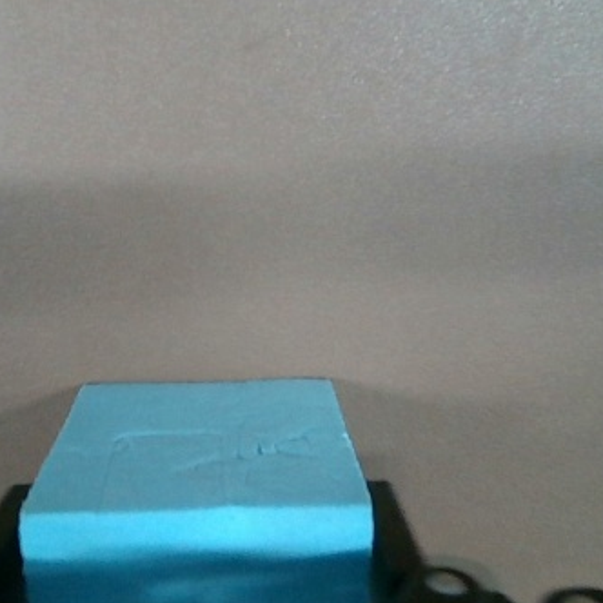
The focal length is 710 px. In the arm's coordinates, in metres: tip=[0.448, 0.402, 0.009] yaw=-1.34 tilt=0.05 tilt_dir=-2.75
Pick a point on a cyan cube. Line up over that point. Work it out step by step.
Cyan cube: at (193, 534)
Spot straight below the gripper: (202, 503)
Offset right in the picture: about 0.000 m
Offset up in the picture: about 0.018 m, ignoring height (the point only appears below the landing spot because of the viewpoint)
Picture right, in the arm's axes = (cos(yaw), sin(yaw)) = (cos(-1.34), sin(-1.34)) = (0.229, -0.973)
Picture up, in the arm's axes = (-sin(yaw), cos(yaw)) = (0.973, 0.229)
Move = offset right * picture right + offset up * picture up = 0.000 * (0.229, -0.973) + 0.018 * (0.973, 0.229) = (0.018, 0.004) m
New position = tip + move = (0.448, 0.402) + (0.018, 0.004) = (0.466, 0.406) m
Length of the move = sqrt(0.018^2 + 0.004^2) = 0.018 m
Lined up to begin with (within 0.02 m)? 0.018 < 0.02, so yes
